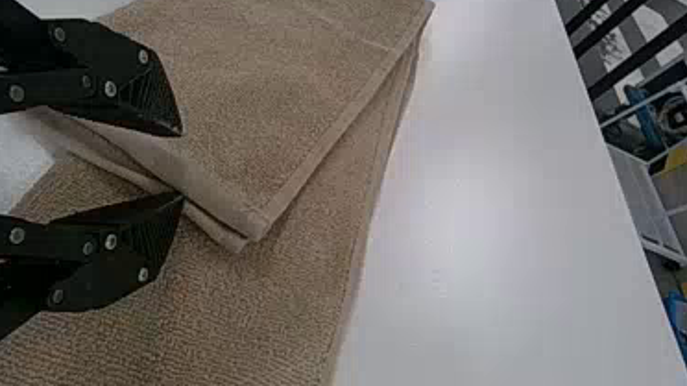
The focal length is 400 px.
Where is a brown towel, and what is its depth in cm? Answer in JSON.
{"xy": [283, 30], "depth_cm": 30.7}
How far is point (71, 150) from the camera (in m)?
0.20
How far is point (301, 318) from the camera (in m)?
0.20
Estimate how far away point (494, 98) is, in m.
0.39
